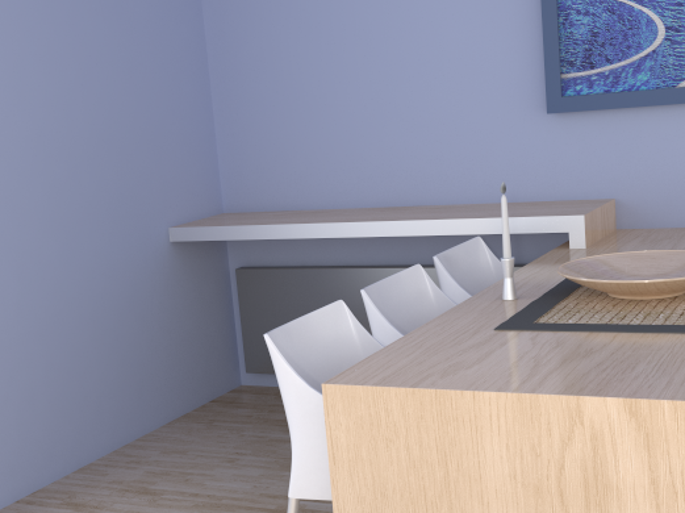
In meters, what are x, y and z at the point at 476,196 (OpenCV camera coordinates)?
(0.56, -0.25, 4.93)

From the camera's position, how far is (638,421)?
7.80 ft

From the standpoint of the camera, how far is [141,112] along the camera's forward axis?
194 inches

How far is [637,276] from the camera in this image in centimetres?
352

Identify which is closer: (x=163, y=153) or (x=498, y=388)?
(x=498, y=388)

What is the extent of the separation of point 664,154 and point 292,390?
2.26 metres

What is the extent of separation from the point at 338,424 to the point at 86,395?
214 cm

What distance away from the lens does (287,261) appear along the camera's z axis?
539 cm

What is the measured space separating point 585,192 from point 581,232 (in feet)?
1.57

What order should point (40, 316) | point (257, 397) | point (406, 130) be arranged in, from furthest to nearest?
point (257, 397) > point (406, 130) > point (40, 316)

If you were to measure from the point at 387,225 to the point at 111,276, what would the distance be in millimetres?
1142

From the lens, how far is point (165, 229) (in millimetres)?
5065

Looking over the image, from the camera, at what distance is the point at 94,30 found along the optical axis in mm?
4646

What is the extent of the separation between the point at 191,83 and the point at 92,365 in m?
1.42

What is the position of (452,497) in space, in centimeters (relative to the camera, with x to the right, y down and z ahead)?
(24, 54, 259)

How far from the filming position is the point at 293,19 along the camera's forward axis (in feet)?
16.9

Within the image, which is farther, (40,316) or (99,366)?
(99,366)

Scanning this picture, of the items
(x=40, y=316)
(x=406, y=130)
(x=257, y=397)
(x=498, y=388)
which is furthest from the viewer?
(x=257, y=397)

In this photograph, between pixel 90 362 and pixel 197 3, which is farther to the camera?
pixel 197 3

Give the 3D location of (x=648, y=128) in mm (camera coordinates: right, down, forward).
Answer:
(1172, -489, 4581)

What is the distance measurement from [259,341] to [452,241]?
1.06 metres

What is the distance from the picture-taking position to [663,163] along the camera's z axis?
458 centimetres

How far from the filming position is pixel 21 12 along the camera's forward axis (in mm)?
4269
